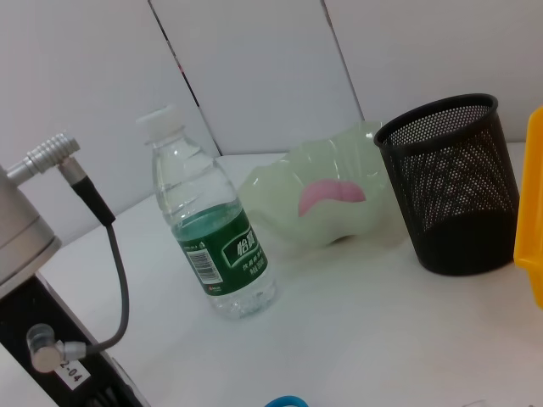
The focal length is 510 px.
Query: Next: overall length of the bottle seen at 212,242. (Unit: metres) Leave out the unit.
Result: 0.176
Query: I'm wondering whether the bottle seen at 212,242 is less wide than 0.13 m. (yes/no)
Result: yes
Query: Any idea how far the bottle seen at 212,242 is from the pale green fruit plate seen at 280,182 in metres? Leave out the unit.
Result: 0.201
Query: Now determine: the bottle seen at 212,242 or the pale green fruit plate seen at 280,182, which is farther from the camera?
Result: pale green fruit plate
